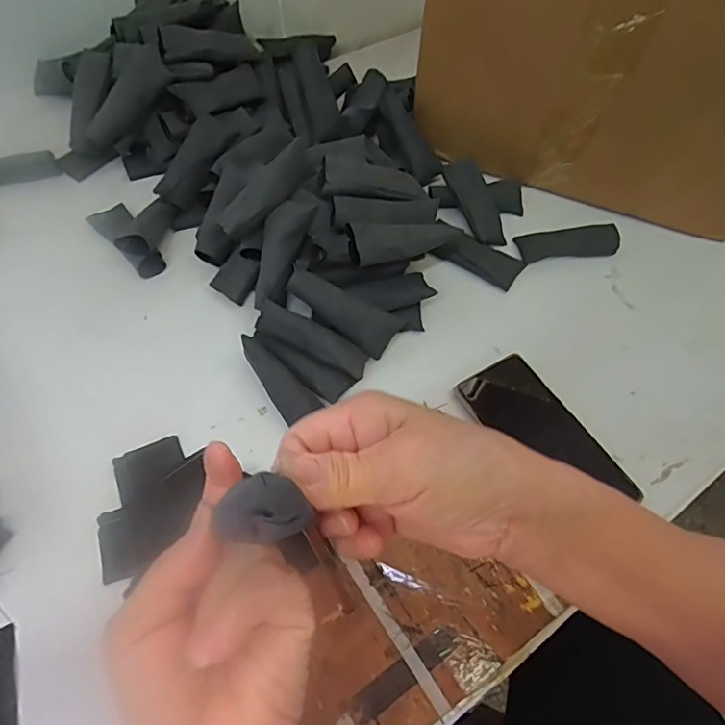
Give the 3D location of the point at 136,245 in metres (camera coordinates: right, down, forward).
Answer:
(-0.220, -0.114, 0.523)

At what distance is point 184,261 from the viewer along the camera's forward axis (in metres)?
0.557

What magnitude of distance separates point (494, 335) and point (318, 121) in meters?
0.315

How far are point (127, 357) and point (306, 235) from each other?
202mm

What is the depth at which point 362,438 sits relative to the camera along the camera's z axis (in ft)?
0.738

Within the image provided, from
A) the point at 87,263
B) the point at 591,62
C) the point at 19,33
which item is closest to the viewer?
the point at 591,62

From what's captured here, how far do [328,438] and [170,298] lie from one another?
368 mm

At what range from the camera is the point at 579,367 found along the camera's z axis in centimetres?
50.1

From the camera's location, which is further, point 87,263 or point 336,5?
point 336,5

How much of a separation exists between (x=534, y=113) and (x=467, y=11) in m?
0.114

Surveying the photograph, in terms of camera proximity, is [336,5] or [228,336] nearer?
[228,336]

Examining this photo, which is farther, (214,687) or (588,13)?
(588,13)

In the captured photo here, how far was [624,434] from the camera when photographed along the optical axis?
46.8 centimetres

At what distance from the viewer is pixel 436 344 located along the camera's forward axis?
51.4 centimetres

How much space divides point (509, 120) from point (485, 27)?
0.090 m

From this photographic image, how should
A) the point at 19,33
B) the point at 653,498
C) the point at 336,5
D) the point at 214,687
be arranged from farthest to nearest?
the point at 19,33, the point at 336,5, the point at 653,498, the point at 214,687

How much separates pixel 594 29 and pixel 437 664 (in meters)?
0.524

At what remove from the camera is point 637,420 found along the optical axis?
0.477m

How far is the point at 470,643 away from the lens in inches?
14.78

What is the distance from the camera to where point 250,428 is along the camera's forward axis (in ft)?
1.527

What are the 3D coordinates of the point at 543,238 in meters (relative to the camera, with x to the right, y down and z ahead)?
(0.197, -0.134, 0.584)

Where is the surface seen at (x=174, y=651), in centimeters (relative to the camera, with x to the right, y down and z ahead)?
(-6.6, 10.2, 18.9)

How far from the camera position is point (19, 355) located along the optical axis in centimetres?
49.3
